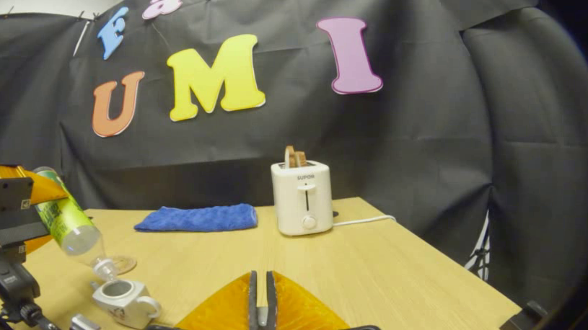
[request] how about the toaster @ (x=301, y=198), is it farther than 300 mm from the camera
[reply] Yep.
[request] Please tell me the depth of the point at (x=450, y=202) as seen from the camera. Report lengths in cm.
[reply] 60.2 cm.
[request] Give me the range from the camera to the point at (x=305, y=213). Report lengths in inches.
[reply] 18.8 in.
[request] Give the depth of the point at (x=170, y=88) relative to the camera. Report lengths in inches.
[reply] 28.1 in.
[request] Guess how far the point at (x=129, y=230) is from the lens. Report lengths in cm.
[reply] 50.5 cm.
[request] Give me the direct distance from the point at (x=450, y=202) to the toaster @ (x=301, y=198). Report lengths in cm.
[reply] 51.0 cm.
